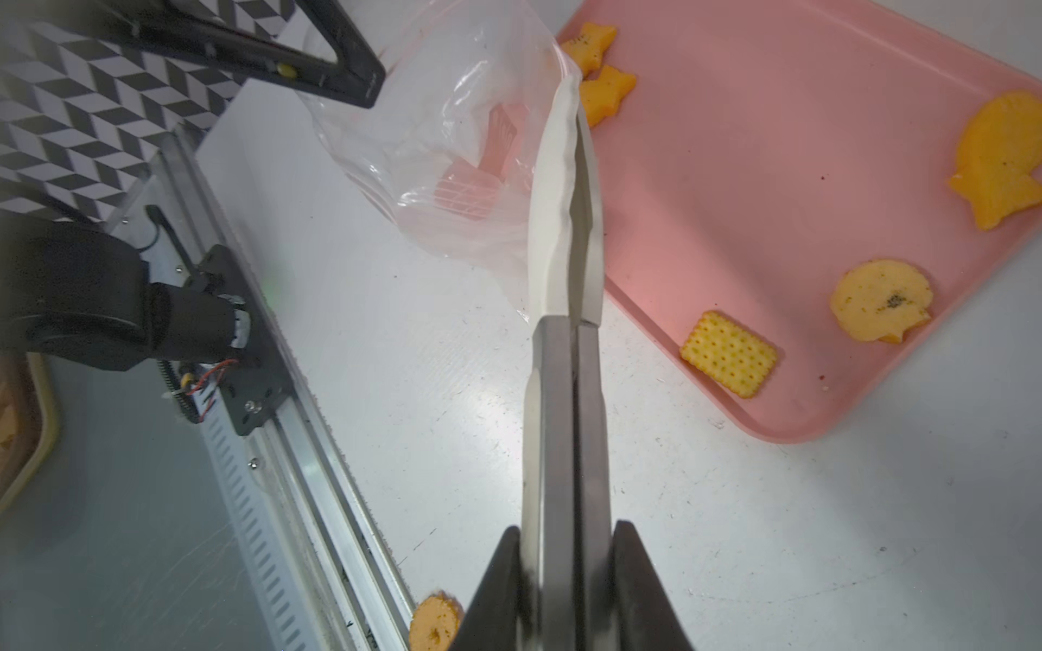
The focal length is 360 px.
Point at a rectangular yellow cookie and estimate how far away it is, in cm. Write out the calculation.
Location: (725, 351)
Edges: (713, 378), (745, 330)
Size in pixels = sqrt((745 - 713)^2 + (378 - 330)^2) = 58 px
Real size ≈ 3.2 cm
Depth = focal length * real size / size in pixels = 360 * 3.2 / 58 = 19.9 cm
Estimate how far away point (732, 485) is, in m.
0.209
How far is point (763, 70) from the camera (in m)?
0.241
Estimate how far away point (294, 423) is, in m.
0.324
